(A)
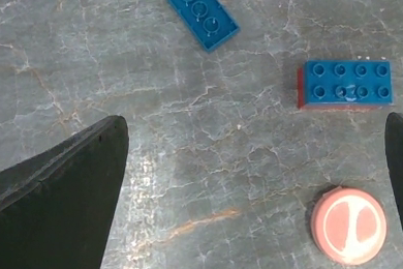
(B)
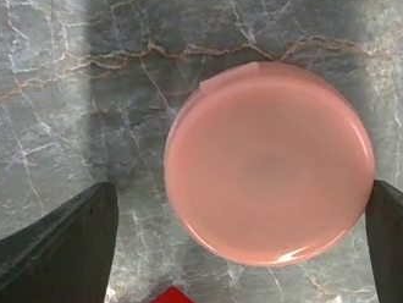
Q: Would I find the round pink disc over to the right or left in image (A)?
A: right
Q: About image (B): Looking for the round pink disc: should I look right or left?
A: right
